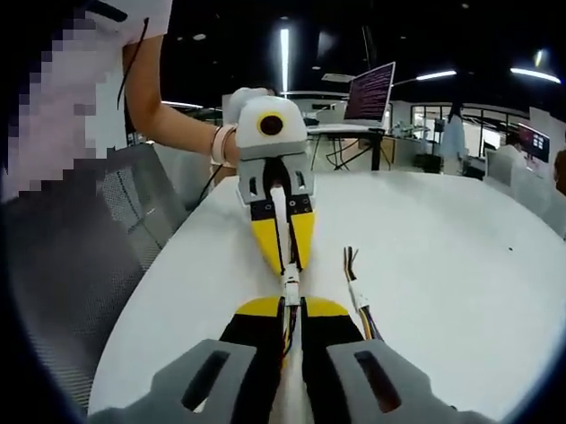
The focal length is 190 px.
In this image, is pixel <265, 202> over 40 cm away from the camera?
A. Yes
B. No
B
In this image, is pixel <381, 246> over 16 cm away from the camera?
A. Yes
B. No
A
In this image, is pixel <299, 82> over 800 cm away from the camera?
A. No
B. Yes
A
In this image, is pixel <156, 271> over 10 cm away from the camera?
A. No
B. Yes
B
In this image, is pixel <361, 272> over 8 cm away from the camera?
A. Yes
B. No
A
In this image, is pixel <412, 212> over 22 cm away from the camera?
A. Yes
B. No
A
